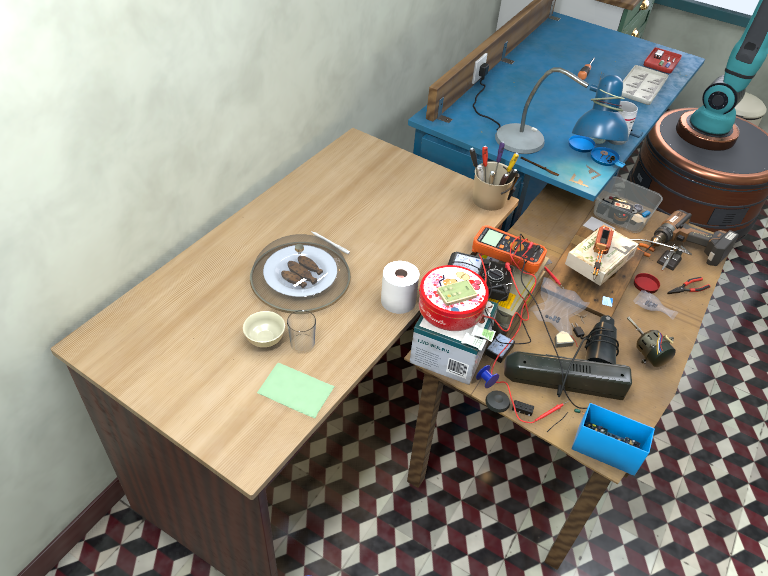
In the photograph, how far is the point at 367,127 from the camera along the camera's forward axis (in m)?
2.551

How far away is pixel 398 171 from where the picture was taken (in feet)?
7.069

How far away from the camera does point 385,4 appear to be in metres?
2.287

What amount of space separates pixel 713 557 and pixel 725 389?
0.709m

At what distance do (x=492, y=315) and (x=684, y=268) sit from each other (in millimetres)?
759

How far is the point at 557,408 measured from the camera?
1.655 meters

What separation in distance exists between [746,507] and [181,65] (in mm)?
2197

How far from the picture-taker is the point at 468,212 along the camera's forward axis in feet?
6.655

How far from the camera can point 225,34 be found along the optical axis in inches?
65.99

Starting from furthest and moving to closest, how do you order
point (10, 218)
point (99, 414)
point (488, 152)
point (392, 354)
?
point (392, 354), point (488, 152), point (99, 414), point (10, 218)

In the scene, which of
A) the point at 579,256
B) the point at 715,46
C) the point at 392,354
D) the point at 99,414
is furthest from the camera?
the point at 715,46

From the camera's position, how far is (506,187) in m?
1.981

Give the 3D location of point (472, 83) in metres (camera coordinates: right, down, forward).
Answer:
(0.313, -0.724, 2.378)

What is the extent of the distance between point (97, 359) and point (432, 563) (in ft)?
3.798

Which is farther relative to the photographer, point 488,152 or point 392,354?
point 392,354

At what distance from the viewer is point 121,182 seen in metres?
1.582

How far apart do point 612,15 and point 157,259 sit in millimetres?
2262

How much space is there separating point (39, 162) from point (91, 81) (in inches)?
7.82

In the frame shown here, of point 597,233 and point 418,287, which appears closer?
point 418,287

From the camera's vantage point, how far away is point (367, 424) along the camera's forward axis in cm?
237.3

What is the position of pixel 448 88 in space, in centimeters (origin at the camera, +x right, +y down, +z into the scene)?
(21.3, -65.8, 221.5)

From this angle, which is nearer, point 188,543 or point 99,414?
point 99,414

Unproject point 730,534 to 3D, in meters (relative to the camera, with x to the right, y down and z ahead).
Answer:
(1.115, 0.793, 2.162)
